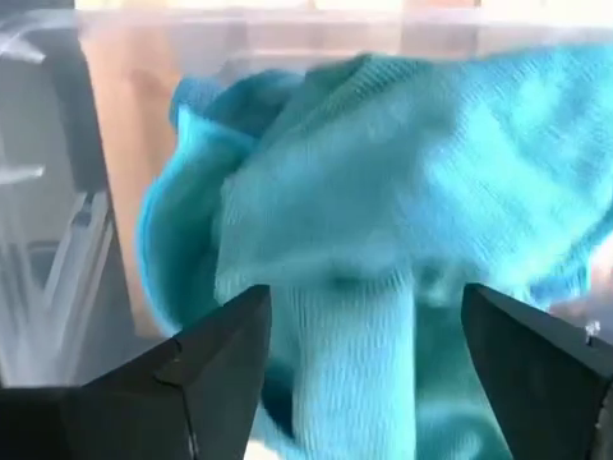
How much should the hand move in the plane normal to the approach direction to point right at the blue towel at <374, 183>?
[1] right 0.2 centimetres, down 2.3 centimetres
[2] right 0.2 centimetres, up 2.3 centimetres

2

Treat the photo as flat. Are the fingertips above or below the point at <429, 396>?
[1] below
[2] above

2

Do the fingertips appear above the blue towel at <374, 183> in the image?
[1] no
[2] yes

1

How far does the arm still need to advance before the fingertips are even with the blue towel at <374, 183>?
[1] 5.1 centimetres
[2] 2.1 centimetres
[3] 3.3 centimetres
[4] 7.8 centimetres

3

